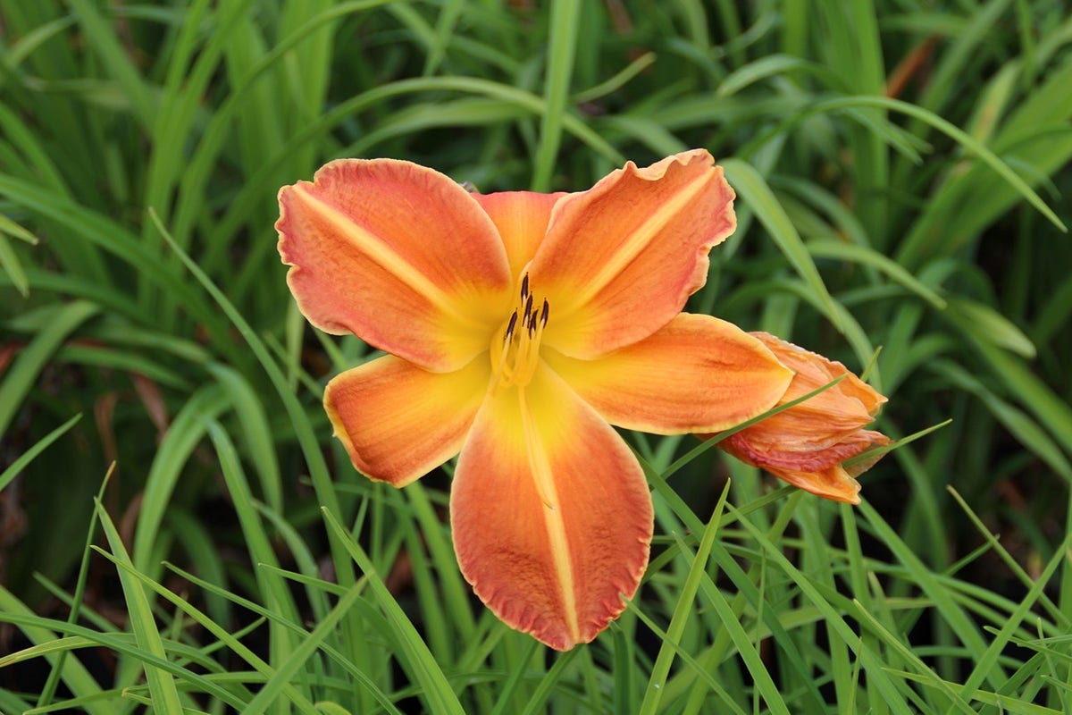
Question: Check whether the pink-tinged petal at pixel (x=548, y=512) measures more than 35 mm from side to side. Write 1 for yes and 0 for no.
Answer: 1

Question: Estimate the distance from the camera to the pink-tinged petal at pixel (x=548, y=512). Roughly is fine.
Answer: 403 mm.

